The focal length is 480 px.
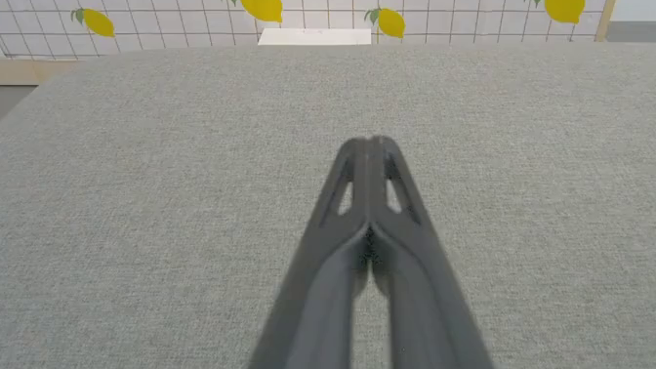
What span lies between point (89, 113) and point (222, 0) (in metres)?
0.609

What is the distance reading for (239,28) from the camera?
942 millimetres

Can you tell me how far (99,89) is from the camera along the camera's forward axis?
1.335 ft

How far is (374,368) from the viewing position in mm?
212

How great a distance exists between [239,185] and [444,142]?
0.134 m

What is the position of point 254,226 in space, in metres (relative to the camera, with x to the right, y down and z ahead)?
(-0.041, 0.022, 0.270)

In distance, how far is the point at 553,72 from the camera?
1.227ft

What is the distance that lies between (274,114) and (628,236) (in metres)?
0.235

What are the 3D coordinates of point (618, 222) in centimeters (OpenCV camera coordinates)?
(15.6, 2.0, 25.2)

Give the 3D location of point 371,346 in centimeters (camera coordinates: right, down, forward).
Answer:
(1.9, 7.0, 21.8)

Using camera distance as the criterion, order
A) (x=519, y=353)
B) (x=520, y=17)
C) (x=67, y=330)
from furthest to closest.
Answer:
(x=520, y=17)
(x=67, y=330)
(x=519, y=353)

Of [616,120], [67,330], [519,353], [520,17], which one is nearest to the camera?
[519,353]

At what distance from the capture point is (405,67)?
0.391 meters

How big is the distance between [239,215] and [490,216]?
0.140 metres

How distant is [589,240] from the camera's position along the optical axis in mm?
246

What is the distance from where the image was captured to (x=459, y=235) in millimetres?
254

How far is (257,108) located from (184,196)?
0.313ft

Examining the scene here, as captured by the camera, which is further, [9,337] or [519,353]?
[9,337]

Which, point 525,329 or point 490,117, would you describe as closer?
point 525,329

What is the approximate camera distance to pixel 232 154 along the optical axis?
31.6 cm

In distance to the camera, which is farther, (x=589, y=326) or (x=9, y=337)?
(x=9, y=337)

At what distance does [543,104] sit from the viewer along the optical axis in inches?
13.21

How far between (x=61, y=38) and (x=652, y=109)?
106.4 cm
